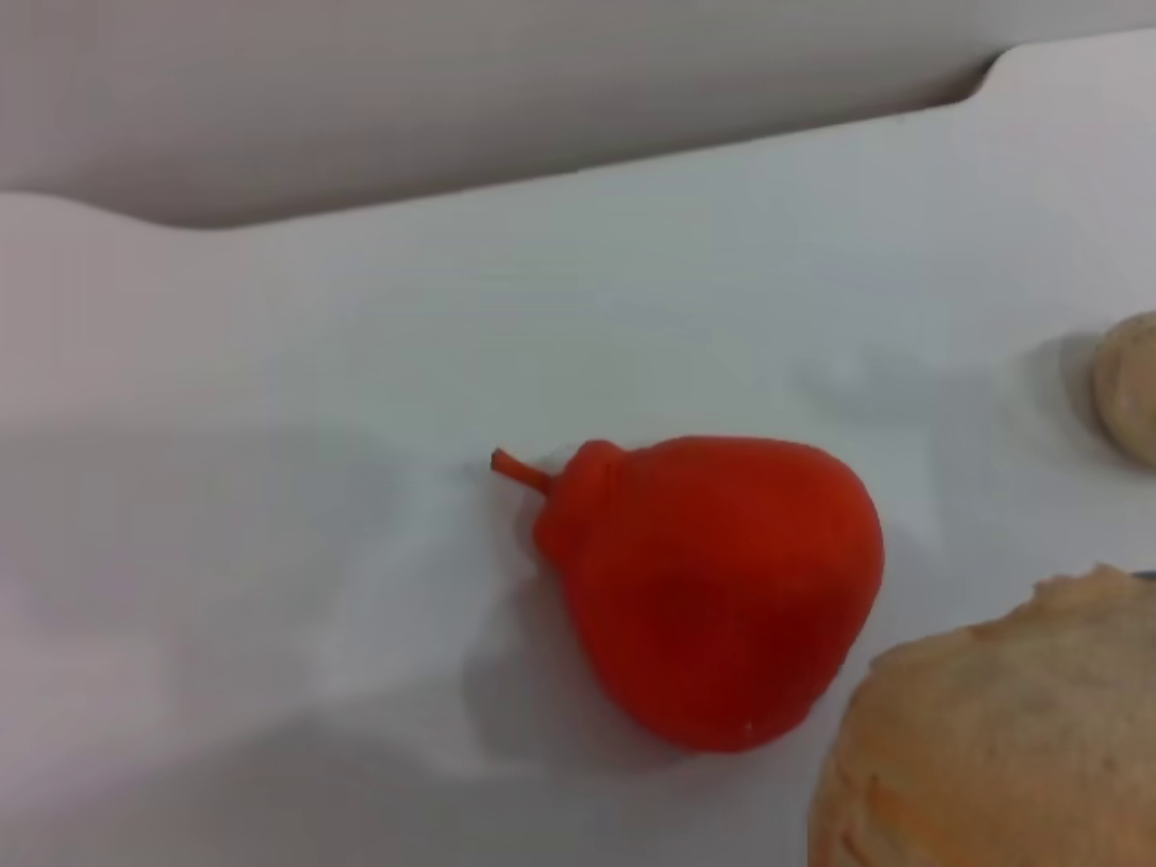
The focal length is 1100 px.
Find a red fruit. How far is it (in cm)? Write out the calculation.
Position in the image: (716, 559)
Opposite edges: (567, 599), (878, 587)
Size in pixels = √((878 − 567)² + (599 − 587)²) = 311 px
Physical size ≈ 7.7 cm
Distance = focal length × physical size / size in pixels = 1100 × 7.7 / 311 = 27.2 cm
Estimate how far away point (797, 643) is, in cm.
25.5
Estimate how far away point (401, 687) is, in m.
0.277
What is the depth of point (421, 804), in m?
0.266
